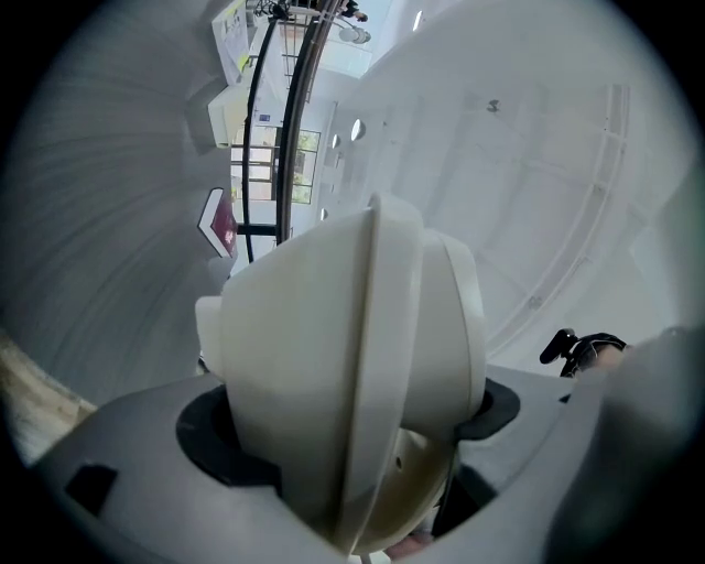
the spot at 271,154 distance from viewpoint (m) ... 5.51
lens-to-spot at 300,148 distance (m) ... 5.49
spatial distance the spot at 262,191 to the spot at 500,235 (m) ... 8.23
